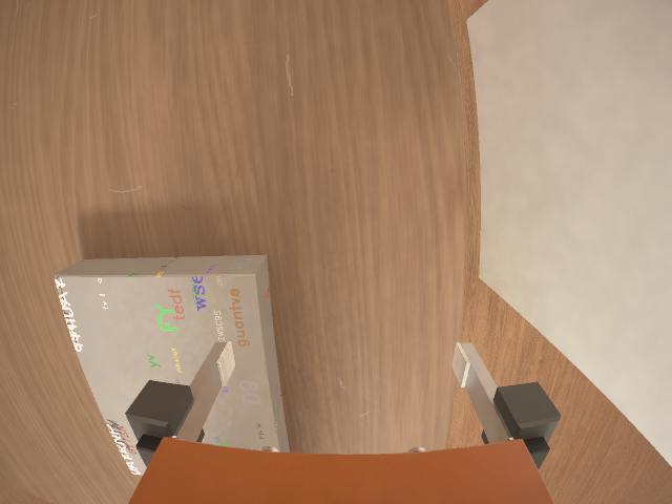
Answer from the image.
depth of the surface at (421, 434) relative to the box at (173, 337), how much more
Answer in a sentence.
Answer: The surface at (421, 434) is more remote from the camera than the box at (173, 337) by 5.7 centimetres.
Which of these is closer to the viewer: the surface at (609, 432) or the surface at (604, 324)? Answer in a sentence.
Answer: Looking at the surface at (609, 432) and the surface at (604, 324), what sits nearer the lens is the surface at (604, 324).
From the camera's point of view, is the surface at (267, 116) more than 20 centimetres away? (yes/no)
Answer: no
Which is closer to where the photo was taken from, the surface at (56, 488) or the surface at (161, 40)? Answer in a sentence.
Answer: Comparing the surface at (56, 488) and the surface at (161, 40), the smaller distance from the camera belongs to the surface at (161, 40).
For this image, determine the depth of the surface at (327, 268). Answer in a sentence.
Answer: From where the picture was taken, the surface at (327, 268) is about 17.1 centimetres away.
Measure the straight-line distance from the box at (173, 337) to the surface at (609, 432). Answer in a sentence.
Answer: The straight-line distance between the box at (173, 337) and the surface at (609, 432) is 207.1 centimetres.
